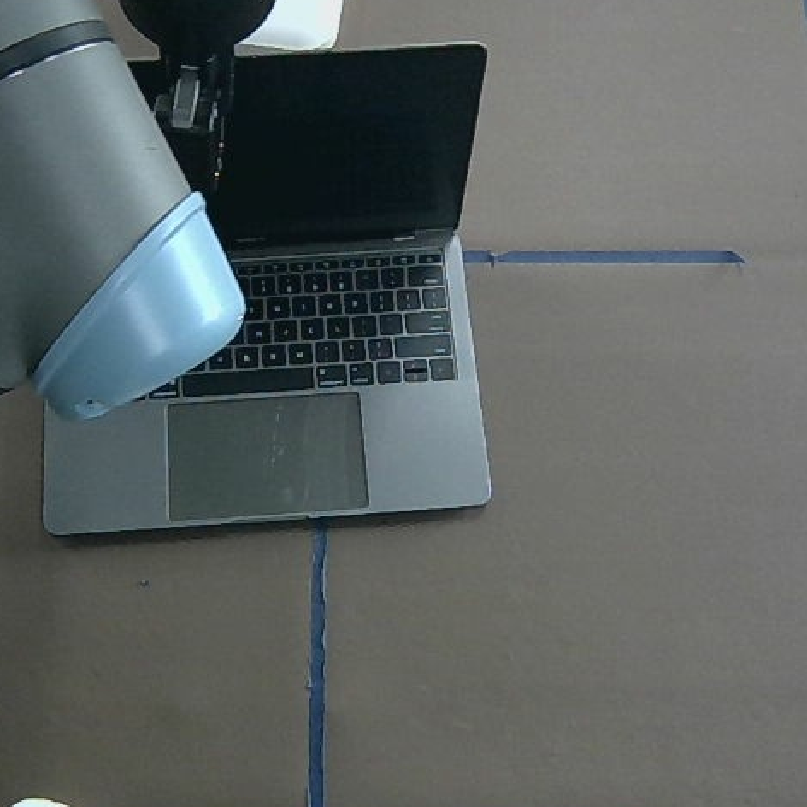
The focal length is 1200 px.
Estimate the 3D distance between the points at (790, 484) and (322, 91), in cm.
47.1
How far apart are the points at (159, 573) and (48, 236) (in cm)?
48.2
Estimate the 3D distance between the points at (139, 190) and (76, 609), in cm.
49.1
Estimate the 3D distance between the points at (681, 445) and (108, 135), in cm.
58.5
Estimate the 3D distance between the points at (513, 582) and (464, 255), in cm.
24.7
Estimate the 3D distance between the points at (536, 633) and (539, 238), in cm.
29.7
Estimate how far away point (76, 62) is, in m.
0.365
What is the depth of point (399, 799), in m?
0.763
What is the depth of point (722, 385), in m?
0.864
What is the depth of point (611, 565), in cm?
81.8
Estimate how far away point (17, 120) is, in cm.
35.6
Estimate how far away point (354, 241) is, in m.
0.893
